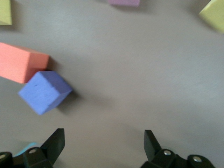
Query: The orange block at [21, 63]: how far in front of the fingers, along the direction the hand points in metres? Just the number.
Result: 0.085
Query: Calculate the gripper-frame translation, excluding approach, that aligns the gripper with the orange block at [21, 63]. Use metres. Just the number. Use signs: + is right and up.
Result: -0.155, 0.095
